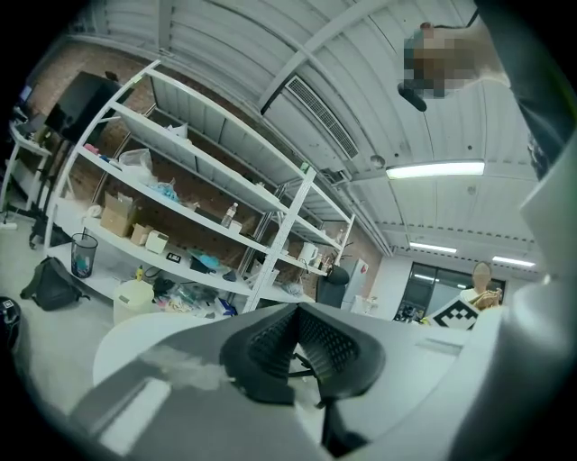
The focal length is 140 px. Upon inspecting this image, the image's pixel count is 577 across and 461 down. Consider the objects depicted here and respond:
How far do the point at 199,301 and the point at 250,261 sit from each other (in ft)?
2.343

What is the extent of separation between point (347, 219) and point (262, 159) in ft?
4.192

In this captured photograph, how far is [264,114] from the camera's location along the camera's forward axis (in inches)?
54.87

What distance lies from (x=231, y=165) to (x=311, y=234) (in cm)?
131.5

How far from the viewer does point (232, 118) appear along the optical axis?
2.743 feet

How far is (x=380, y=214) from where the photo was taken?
114.21 inches

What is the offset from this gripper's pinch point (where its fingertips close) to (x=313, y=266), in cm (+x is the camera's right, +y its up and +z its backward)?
(25.1, -35.8, -152.2)

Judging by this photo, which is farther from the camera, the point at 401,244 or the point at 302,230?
the point at 401,244

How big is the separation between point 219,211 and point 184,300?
0.973 meters

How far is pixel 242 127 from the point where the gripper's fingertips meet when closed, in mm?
1259

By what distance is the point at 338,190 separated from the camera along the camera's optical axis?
2203mm

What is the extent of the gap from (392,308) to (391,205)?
10.665 feet

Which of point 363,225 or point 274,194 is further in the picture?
point 363,225

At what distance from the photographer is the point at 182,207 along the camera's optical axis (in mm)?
750

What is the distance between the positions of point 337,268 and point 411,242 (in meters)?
2.908

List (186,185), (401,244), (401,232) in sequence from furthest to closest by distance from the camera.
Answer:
(401,244)
(401,232)
(186,185)

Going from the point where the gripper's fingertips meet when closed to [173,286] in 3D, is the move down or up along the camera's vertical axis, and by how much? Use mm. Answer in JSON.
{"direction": "down", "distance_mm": 474}

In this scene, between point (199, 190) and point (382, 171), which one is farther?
point (382, 171)

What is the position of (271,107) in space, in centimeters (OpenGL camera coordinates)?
(-23.9, 147.7, -126.2)

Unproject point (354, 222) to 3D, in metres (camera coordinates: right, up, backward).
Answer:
(1.432, 0.224, -2.955)

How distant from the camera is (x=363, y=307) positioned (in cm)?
285.9

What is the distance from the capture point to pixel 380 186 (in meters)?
2.150

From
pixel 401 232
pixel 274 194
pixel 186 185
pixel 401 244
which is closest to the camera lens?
pixel 186 185

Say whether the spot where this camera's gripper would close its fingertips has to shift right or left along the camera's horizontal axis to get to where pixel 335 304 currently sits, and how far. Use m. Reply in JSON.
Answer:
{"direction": "right", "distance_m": 0.407}

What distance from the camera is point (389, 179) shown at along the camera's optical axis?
1.625m

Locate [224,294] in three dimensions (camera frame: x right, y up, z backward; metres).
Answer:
(-0.789, -0.724, -1.405)

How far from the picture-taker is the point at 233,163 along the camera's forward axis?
142.1cm
